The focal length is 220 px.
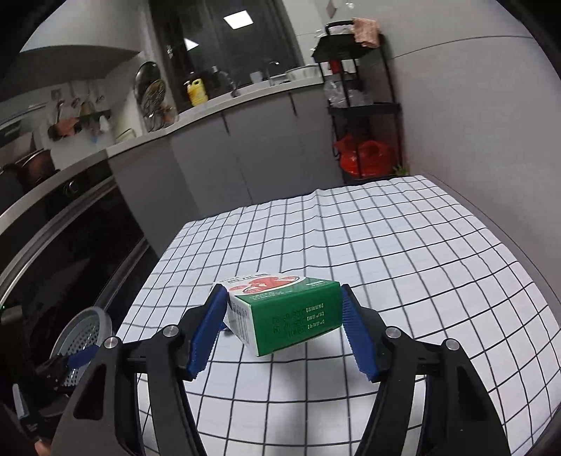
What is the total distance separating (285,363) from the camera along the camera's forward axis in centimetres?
20.2

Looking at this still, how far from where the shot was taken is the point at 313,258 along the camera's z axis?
1.076ft

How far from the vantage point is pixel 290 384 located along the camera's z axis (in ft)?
0.589

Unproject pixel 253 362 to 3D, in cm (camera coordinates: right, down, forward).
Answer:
(-3.1, 13.7, 21.1)

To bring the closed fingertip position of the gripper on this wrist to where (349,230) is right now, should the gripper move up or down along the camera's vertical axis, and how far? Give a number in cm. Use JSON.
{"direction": "up", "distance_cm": 5.2}

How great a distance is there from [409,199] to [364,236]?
0.162 metres

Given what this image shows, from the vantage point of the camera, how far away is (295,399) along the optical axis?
164mm

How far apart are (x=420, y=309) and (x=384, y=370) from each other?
0.641 feet

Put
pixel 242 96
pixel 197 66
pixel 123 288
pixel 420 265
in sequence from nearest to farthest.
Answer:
pixel 420 265
pixel 123 288
pixel 242 96
pixel 197 66

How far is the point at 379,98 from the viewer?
26.84 inches

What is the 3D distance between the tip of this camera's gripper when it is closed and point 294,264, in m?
0.199

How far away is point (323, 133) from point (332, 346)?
1.022 metres

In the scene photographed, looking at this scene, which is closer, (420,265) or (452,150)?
(420,265)

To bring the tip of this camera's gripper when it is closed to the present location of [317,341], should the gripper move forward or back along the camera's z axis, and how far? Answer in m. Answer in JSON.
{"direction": "forward", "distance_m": 0.085}

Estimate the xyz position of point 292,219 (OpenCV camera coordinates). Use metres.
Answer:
(0.022, -0.043, 0.449)

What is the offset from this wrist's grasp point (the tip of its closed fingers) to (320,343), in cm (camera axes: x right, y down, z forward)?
(4.1, 7.5, 8.2)

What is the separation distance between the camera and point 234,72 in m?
1.371

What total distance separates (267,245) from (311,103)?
0.858 meters

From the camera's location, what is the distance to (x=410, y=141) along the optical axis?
1.976 feet

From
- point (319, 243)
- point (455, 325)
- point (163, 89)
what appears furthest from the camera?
point (163, 89)

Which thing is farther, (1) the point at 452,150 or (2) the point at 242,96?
(2) the point at 242,96

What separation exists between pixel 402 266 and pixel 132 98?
175.0 cm

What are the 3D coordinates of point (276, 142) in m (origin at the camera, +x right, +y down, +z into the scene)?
(-0.028, -0.494, 1.027)

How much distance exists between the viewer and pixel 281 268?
33.0cm

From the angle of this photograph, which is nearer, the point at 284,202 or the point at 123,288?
the point at 284,202

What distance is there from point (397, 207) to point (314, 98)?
0.803 meters

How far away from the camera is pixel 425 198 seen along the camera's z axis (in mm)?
380
